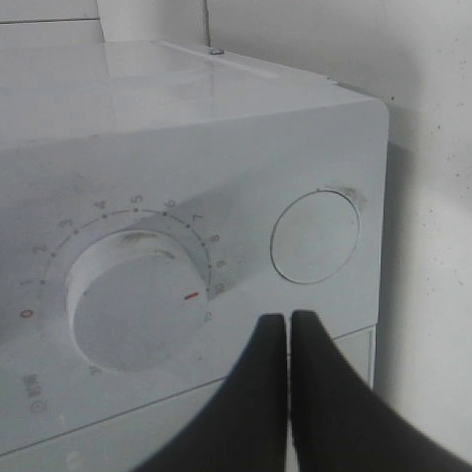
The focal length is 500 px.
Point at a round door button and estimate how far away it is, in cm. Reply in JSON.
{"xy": [315, 237], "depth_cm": 17.2}
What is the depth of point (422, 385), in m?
0.200
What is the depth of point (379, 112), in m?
0.166
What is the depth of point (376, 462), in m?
0.062
